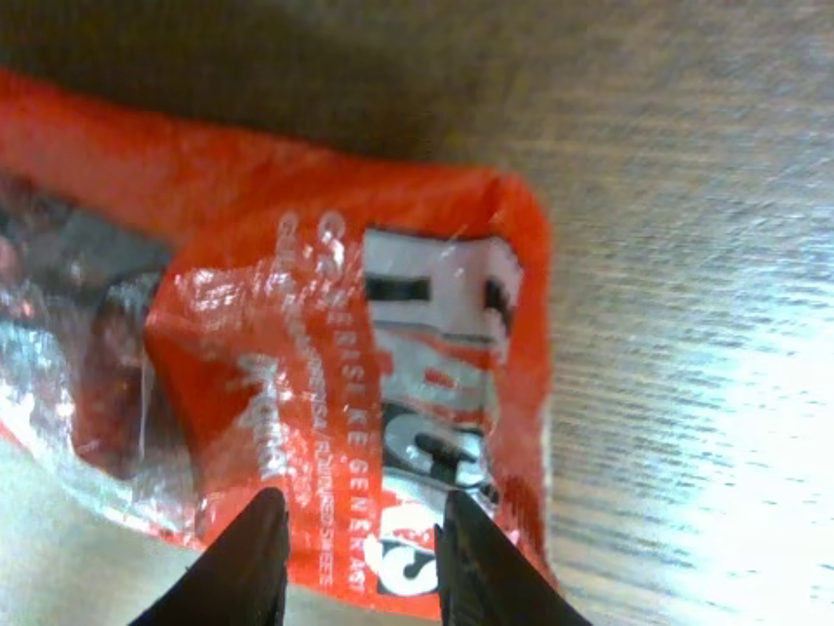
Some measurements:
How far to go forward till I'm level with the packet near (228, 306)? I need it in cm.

around 1.3 cm

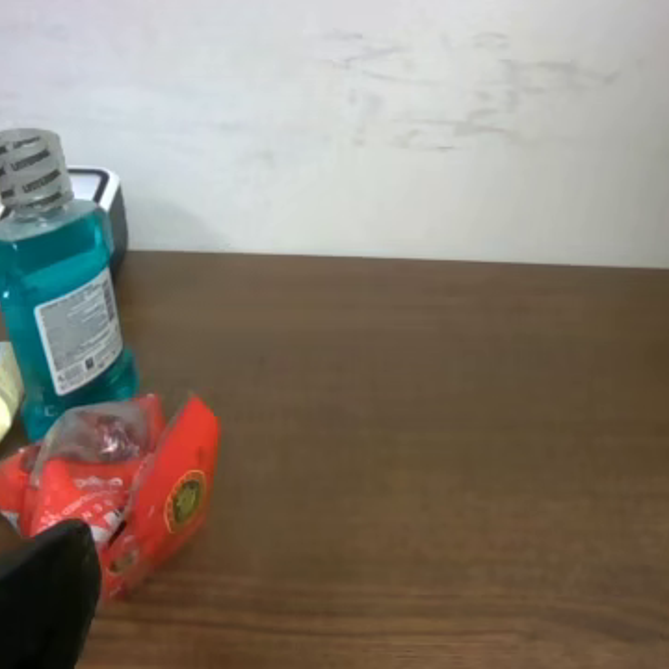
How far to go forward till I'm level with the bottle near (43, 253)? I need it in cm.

around 21.6 cm

